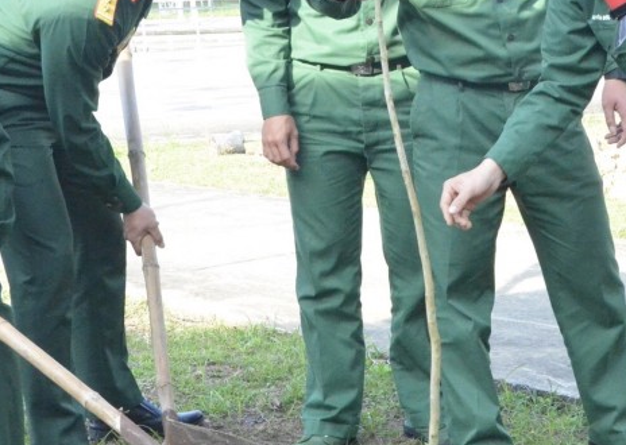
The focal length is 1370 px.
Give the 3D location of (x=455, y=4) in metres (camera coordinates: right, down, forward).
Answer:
(0.44, -0.67, 4.21)

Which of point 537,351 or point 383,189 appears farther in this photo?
point 537,351

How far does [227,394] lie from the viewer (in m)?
5.42

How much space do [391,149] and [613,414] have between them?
114cm

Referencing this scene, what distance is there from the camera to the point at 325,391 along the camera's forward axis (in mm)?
4745

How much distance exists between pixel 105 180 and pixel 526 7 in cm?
151

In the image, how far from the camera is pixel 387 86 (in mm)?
3352

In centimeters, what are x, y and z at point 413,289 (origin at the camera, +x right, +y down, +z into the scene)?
(35, 23, 472)

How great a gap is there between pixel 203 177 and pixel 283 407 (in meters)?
5.98

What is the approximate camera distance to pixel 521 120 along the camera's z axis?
3834mm

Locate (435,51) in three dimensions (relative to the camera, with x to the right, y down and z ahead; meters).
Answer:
(0.38, -0.54, 4.30)

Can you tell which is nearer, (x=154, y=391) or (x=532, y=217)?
(x=532, y=217)

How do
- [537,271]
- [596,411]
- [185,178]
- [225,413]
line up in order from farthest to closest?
1. [185,178]
2. [537,271]
3. [225,413]
4. [596,411]

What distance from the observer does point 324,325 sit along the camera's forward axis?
474 centimetres

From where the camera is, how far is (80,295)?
4.97 m

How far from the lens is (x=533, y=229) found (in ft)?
14.2

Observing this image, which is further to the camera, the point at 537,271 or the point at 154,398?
the point at 537,271

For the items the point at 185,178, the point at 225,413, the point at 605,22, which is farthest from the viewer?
the point at 185,178

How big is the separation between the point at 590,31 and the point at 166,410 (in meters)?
1.69

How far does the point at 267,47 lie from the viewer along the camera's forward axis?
4.72 meters

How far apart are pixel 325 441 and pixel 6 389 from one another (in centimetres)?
113

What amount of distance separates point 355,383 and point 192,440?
1030mm

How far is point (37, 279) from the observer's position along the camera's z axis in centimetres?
454
